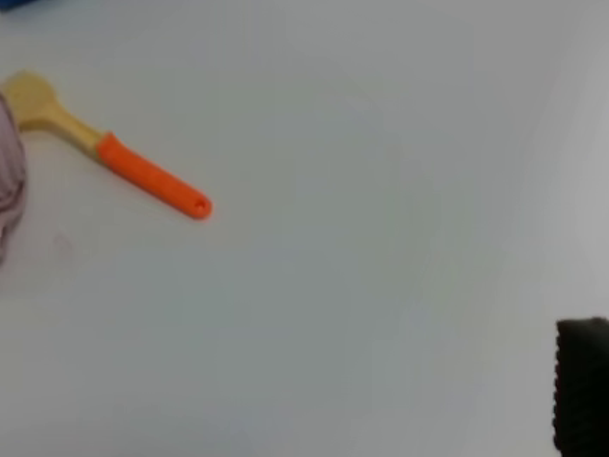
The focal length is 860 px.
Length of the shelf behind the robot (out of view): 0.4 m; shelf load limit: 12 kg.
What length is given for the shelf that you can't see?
0.4 m
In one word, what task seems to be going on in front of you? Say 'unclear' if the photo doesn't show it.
Unclear
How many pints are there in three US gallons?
There are 24 pints in three US gallons.
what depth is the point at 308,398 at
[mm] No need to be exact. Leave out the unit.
368
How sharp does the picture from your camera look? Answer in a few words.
Somewhat soft and blurry
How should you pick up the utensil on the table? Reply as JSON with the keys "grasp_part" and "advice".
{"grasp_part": "handle", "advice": "Close the gripper across the narrow width of the handle and lift gently, since the other end is close to the cloth."}
